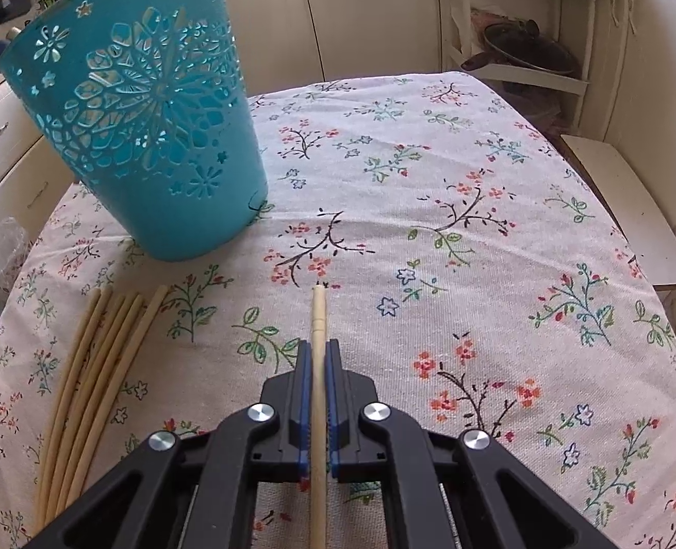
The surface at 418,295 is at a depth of 140 millimetres.
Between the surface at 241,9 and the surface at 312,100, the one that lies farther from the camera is the surface at 241,9.
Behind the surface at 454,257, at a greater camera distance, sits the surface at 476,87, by 112 millimetres.
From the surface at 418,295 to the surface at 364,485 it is 84 millimetres.
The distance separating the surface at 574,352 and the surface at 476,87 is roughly 276 millimetres.
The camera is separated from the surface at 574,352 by 109 millimetres.
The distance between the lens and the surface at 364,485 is 96 millimetres.
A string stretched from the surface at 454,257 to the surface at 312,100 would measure 221 millimetres.
